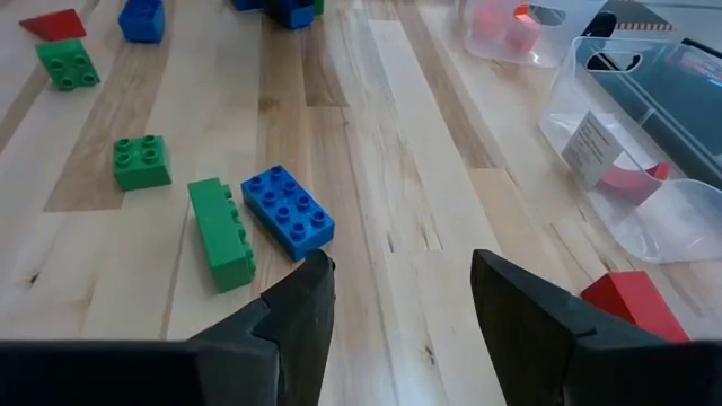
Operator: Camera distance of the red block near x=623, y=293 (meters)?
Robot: Roughly 0.222 meters.
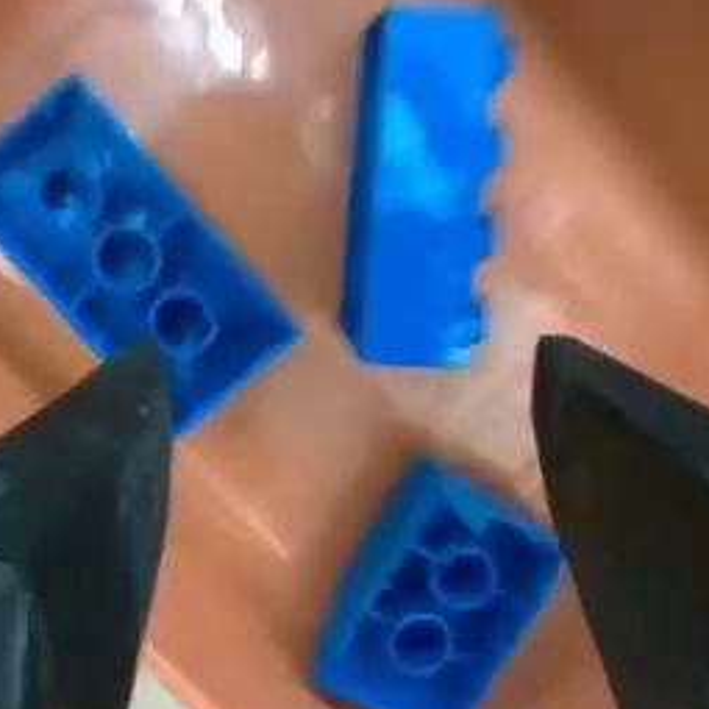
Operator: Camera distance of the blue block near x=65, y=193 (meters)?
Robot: Roughly 0.165 meters.
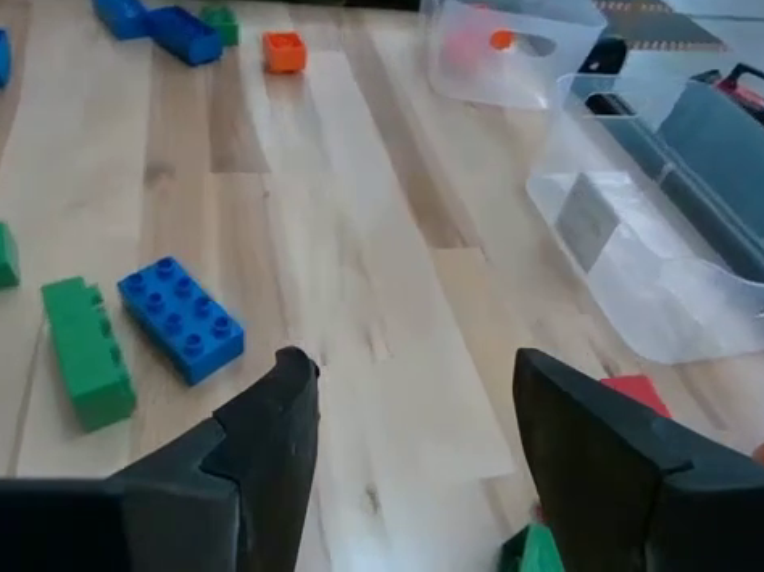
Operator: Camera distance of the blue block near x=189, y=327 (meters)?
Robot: Roughly 0.251 meters.
